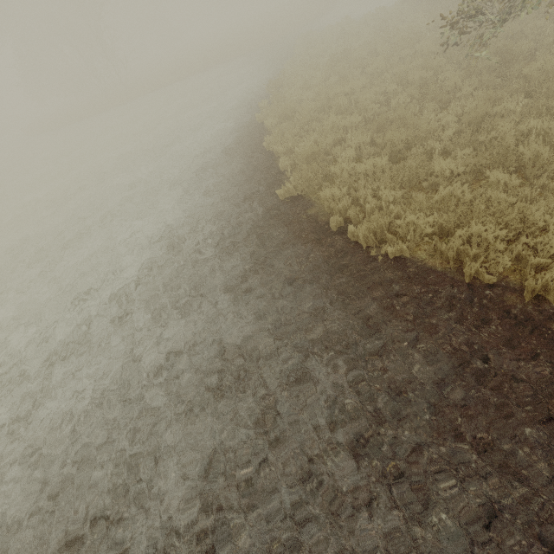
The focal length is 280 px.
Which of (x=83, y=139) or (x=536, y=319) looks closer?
(x=536, y=319)

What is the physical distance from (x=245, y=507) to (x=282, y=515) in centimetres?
44

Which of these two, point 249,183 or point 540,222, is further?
point 249,183

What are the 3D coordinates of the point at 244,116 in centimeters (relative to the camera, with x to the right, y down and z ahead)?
(-151, -746, 1288)

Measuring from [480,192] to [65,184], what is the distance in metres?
18.4

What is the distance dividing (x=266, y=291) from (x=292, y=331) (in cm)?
105

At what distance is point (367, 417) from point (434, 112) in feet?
25.6

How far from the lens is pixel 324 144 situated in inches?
293

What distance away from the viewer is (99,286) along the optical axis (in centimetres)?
705

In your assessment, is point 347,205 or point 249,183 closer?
point 347,205

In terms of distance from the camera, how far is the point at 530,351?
3.24 m

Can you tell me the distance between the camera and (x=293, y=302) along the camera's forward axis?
15.7ft

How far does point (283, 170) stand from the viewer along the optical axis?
8.05 m

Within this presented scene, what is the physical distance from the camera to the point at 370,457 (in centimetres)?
306

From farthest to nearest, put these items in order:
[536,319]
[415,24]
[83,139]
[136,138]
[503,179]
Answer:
[83,139], [136,138], [415,24], [503,179], [536,319]

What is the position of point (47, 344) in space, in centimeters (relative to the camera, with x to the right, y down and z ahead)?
(-510, 149, 615)

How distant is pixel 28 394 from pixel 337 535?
19.4 feet

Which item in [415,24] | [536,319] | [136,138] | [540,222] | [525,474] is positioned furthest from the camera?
[136,138]

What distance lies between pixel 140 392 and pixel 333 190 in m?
5.10

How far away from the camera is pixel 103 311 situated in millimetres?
6312

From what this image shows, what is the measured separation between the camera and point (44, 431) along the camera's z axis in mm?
4617

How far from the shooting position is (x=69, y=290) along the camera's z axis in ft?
24.2

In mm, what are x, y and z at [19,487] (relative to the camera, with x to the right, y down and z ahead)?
(-3799, 3109, 4086)
